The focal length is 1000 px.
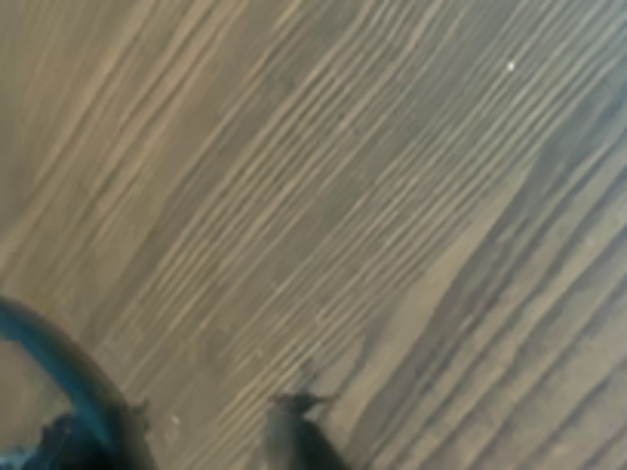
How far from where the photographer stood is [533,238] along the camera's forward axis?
269mm

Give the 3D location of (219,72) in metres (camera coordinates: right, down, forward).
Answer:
(-0.034, -0.058, 0.349)

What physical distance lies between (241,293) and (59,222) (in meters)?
0.121

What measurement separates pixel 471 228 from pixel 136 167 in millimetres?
157

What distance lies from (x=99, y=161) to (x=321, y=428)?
0.488ft

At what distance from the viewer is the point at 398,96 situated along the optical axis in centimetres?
29.5

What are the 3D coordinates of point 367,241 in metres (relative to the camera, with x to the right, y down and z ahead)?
(0.015, 0.001, 0.310)

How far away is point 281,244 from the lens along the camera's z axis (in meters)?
0.336

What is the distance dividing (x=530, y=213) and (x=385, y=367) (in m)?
0.070

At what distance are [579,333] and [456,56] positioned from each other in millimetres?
80

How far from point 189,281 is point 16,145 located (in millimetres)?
138

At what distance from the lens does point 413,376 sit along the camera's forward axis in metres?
0.303

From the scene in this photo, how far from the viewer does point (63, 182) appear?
0.430 meters

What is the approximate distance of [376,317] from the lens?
0.310 metres

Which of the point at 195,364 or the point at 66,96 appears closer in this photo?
the point at 195,364

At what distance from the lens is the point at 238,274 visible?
353 mm

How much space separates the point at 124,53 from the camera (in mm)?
388

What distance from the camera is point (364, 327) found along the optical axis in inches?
12.35

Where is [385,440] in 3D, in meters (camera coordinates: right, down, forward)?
(0.020, 0.060, 0.313)
